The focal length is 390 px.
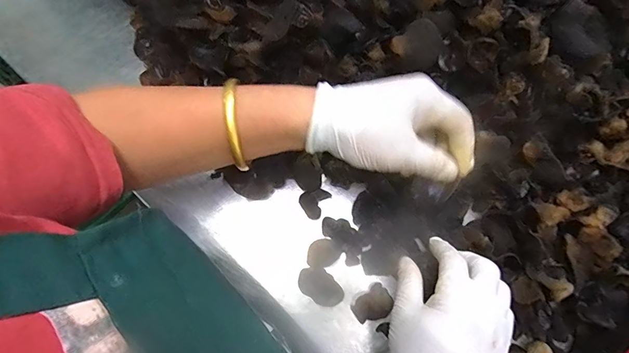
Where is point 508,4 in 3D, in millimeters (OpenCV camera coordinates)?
(152, -135, 304)

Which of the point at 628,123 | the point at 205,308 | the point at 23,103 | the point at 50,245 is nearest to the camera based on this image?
the point at 50,245

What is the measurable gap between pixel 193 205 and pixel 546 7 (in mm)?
344

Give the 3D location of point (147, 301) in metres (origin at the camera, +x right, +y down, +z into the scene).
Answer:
(-0.074, 0.056, 0.172)

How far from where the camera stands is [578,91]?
12.06 inches

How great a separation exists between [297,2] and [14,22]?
0.324m

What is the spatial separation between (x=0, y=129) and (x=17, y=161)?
2.5 centimetres

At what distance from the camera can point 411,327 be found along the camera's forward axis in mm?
264

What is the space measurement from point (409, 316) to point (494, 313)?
0.193ft

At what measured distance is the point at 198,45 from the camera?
1.174 feet

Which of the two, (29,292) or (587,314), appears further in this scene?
(587,314)

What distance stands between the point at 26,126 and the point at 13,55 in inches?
11.07

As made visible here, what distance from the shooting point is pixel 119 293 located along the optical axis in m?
0.166

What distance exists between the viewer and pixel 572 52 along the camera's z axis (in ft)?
1.010

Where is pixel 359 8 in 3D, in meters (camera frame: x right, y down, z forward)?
(0.039, -0.146, 0.336)

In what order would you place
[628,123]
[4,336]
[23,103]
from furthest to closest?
1. [628,123]
2. [23,103]
3. [4,336]

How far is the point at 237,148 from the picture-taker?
0.267 metres

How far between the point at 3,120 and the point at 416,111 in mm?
238

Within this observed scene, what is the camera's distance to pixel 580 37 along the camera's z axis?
11.97 inches

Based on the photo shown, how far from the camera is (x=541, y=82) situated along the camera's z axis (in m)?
0.320

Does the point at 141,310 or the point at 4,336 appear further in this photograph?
the point at 141,310

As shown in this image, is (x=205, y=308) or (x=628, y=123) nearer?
(x=205, y=308)

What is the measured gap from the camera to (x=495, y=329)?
26.3 centimetres
